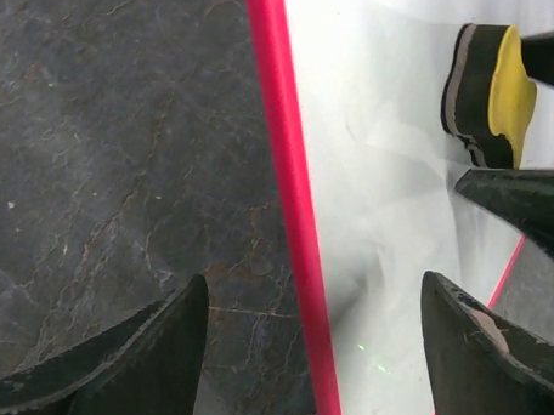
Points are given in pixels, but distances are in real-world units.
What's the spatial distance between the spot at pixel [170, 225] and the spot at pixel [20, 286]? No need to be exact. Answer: approx 7 centimeters
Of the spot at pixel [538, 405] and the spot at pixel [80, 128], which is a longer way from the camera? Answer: It would be the spot at pixel [80, 128].
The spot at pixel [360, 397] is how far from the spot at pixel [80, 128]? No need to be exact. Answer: About 17 centimeters apart.
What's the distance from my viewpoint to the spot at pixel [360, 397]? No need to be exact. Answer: Looks like 17 centimeters.
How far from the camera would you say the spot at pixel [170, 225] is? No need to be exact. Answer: The depth is 25 centimeters.
